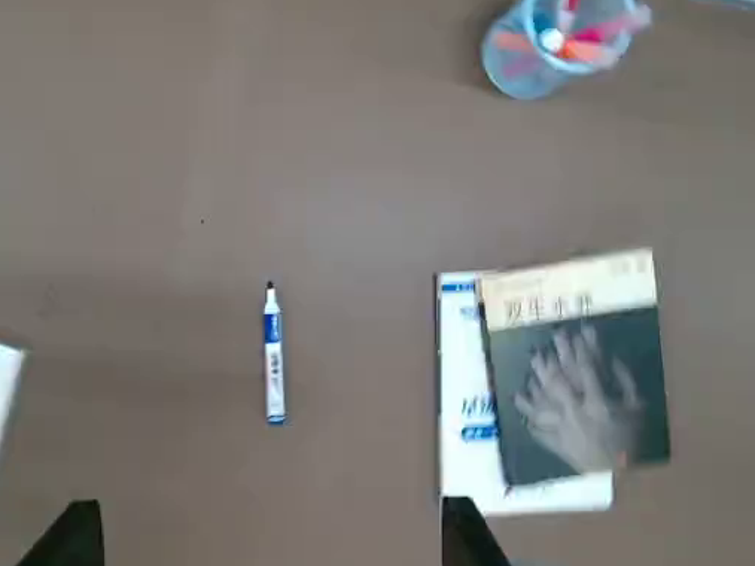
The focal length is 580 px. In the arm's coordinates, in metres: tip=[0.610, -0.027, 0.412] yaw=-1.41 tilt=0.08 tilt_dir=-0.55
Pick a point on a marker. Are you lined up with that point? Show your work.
Marker: pixel (271, 310)
Where the gripper would land: (279, 334)
Offset right in the picture ~ -0.007 m
Offset up in the picture ~ 0.023 m
Picture right, in the arm's axes = (cos(yaw), sin(yaw)) = (cos(-1.41), sin(-1.41)) = (0.160, -0.987)
Picture up, in the arm's axes = (-sin(yaw), cos(yaw)) = (0.987, 0.160)
Move = offset right * picture right + offset up * picture up = -0.007 * (0.160, -0.987) + 0.023 * (0.987, 0.160) = (0.022, 0.011) m
New position = tip + move = (0.610, -0.027) + (0.022, 0.011) = (0.632, -0.016) m
Distance to move = sqrt(0.022**2 + 0.011**2) = 0.025 m
Lined up (within 0.02 m)? 0.025 >= 0.02, so no
